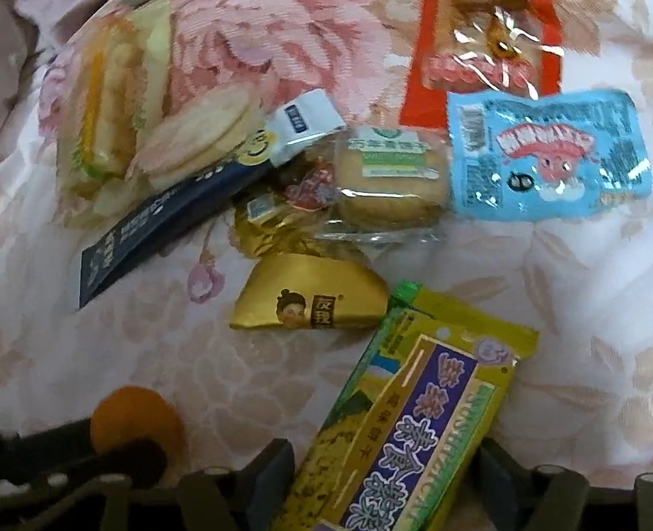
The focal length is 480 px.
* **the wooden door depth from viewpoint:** Wooden door not visible
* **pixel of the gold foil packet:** 307,303
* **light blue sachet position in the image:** 548,152
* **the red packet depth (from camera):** 199 mm
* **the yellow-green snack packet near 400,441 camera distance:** 137 mm
